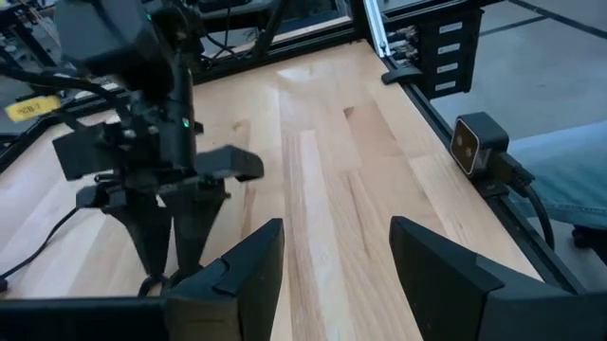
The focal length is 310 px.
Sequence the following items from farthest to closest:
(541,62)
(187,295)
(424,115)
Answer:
(541,62), (424,115), (187,295)

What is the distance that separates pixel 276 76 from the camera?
59.7 centimetres

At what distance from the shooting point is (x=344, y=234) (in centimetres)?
28.5

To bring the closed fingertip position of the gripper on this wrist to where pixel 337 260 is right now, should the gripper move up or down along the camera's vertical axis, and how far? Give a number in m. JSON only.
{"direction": "down", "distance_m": 0.057}

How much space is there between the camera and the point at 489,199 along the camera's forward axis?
27.7 centimetres

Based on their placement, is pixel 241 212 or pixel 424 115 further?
pixel 424 115

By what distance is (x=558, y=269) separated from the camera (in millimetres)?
218

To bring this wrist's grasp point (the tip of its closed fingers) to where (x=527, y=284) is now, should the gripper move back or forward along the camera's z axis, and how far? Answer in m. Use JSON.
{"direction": "back", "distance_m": 0.051}

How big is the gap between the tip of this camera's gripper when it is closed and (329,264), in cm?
16.8

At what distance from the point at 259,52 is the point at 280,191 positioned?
40.2 cm

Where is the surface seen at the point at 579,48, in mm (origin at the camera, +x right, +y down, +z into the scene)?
(1796, -822, 2001)

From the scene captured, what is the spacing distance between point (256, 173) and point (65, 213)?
33.5cm

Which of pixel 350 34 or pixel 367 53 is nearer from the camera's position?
pixel 367 53

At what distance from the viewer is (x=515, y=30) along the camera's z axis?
2.42m

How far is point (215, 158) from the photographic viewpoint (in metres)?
0.23

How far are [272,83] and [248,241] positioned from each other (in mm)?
526

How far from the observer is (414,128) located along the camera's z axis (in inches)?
14.85

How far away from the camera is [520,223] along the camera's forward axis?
251 millimetres

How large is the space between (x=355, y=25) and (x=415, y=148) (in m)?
0.39

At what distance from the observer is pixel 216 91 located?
0.61 m

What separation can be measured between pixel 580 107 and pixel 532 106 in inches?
8.10

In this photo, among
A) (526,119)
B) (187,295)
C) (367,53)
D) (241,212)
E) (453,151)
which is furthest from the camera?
(526,119)

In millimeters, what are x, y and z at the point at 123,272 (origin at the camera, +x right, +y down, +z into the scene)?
(-189, 103, 317)

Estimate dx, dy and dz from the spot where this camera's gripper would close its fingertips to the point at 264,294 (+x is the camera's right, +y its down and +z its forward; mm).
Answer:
(-21, 12, -32)

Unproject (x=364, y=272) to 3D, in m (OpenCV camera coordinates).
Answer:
(0.048, 0.081, 0.253)

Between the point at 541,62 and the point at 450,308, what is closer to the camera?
the point at 450,308

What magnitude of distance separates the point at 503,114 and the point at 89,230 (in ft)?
6.35
